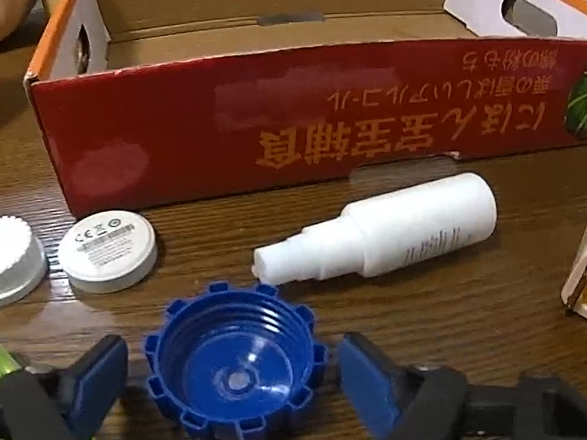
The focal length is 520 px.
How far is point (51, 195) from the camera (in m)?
0.250
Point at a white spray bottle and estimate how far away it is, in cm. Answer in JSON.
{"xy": [386, 234], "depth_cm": 18.0}
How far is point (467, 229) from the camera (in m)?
0.186
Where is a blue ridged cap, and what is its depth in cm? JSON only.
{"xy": [236, 371], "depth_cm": 15.4}
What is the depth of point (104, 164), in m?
0.212
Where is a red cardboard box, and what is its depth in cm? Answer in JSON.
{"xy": [304, 131], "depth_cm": 21.7}
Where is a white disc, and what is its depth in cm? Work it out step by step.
Pixel: (108, 250)
Edges: (61, 268), (156, 236)
Size in pixels = sqrt((156 - 61)^2 + (268 - 236)^2) = 100 px
Real size ≈ 4.0 cm
Depth = focal length * real size / size in pixels = 520 * 4.0 / 100 = 20.8 cm
